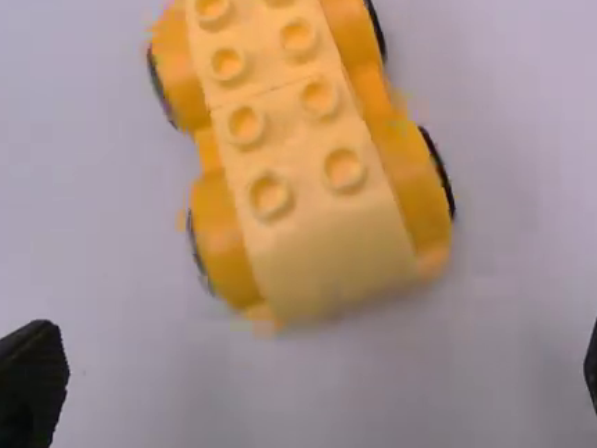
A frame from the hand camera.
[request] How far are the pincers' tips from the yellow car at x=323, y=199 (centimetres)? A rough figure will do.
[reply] 3 centimetres
